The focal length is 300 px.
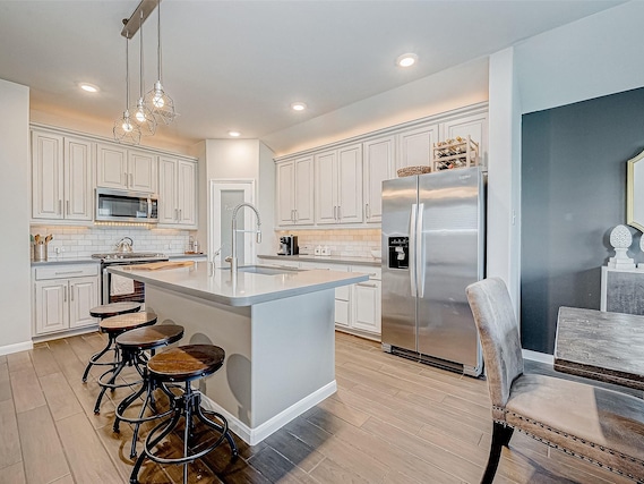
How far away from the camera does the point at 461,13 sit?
2157 millimetres

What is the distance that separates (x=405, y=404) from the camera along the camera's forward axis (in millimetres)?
2201

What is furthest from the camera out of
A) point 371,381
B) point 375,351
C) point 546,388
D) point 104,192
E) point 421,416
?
point 104,192

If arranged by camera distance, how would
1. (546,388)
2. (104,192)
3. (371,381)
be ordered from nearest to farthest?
(546,388)
(371,381)
(104,192)

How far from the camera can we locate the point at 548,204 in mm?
2967

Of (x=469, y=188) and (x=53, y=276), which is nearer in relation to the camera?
(x=469, y=188)

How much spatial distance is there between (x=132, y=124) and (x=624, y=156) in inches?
165

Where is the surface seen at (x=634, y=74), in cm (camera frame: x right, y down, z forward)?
(253, -136, 247)

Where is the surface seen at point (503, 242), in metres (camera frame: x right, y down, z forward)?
(1.53, 0.00, 2.57)

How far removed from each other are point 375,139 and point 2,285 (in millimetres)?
4400

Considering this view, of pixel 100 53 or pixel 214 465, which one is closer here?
pixel 214 465

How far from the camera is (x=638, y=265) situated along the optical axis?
2.49m

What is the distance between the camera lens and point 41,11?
2.11 metres

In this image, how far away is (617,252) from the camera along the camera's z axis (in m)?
2.55

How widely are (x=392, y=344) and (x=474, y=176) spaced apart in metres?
1.81

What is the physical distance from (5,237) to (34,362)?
1327 millimetres

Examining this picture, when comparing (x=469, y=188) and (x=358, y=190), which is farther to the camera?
(x=358, y=190)

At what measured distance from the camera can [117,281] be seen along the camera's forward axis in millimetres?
3711

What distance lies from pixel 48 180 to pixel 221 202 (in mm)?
2127

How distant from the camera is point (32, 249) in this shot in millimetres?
3540

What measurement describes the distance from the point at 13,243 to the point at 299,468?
368 centimetres

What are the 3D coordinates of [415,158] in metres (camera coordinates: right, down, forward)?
(1.07, -0.96, 3.45)

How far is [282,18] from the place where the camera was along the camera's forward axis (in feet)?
7.25
